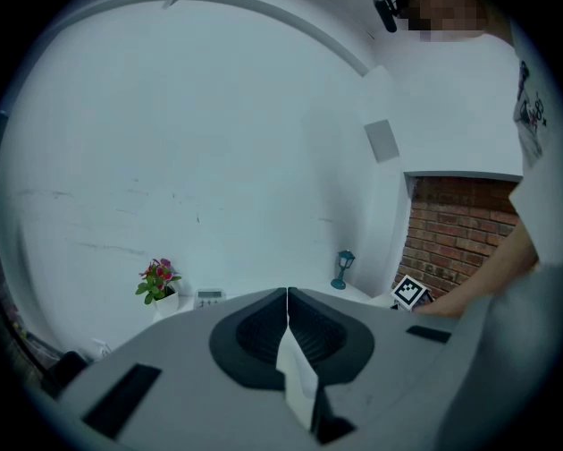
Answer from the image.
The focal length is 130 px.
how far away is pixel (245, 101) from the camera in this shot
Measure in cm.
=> I'd estimate 34.2 centimeters.
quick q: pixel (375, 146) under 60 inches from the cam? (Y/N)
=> Y
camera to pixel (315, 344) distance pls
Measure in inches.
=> Maybe 2.8 inches.
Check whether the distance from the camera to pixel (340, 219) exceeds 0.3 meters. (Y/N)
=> Y
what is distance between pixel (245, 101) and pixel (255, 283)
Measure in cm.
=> It comes to 62.9 centimeters.
